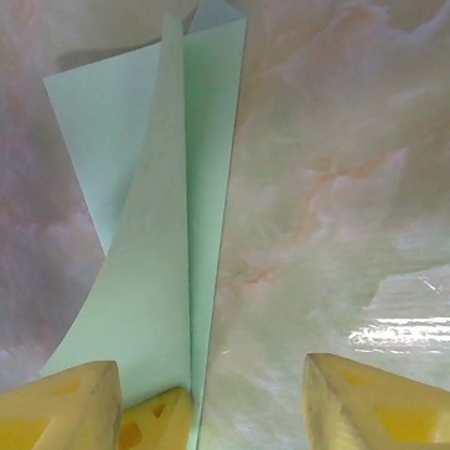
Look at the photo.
lateral offset of the paper @ (144, 115) from the gripper fingers in centimetres? A rough figure will do. Use signs: + is right. -2
How much do I need to move up or down, in my own frame, to center the gripper on the paper @ (144, 115) in centimetres? A rough figure will do. Use signs: + is up. 3
How far ahead, along the approach direction, is the paper @ (144, 115) from the gripper fingers in centimetres? A rough figure will do. 8
